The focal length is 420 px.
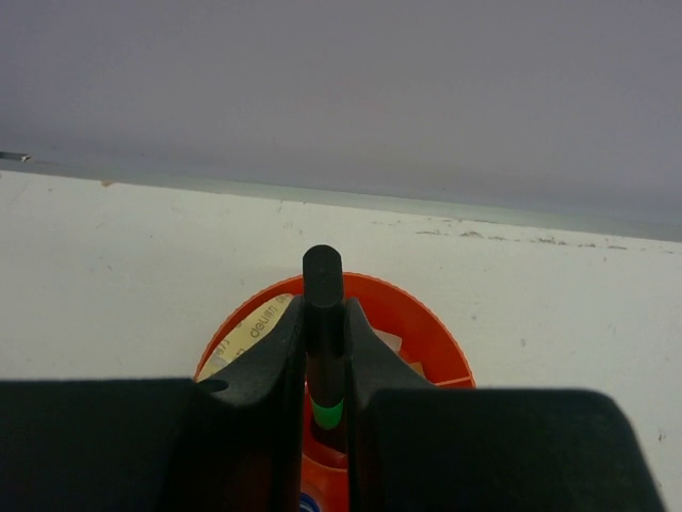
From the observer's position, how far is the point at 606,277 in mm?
377

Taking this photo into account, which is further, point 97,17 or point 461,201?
point 461,201

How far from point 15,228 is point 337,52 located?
0.952 feet

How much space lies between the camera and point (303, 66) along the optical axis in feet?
0.934

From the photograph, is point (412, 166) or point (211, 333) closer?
point (211, 333)

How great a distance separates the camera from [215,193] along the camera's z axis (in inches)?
14.64

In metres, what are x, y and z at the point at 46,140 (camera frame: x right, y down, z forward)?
(-0.264, -0.104, 0.359)

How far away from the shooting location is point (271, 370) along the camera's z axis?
0.087 m

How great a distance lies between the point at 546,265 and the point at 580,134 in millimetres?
114

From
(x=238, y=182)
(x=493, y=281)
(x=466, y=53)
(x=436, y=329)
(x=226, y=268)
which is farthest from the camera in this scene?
(x=238, y=182)

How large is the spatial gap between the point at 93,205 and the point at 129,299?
97mm

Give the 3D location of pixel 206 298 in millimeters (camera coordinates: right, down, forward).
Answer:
(-111, 30, 324)

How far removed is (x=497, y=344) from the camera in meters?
0.334

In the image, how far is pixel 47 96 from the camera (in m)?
0.316

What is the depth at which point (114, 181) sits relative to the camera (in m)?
0.364

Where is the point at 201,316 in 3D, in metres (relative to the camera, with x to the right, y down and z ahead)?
(-0.111, 0.043, 0.316)

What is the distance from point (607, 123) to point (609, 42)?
3.00 inches

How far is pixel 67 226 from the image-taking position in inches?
13.31

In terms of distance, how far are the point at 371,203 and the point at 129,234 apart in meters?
0.212

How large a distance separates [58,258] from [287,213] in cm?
18.5

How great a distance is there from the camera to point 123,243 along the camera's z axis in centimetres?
33.7

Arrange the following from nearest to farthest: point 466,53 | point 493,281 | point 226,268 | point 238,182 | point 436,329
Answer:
point 436,329
point 466,53
point 226,268
point 493,281
point 238,182

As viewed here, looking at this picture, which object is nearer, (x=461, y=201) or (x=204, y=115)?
(x=204, y=115)
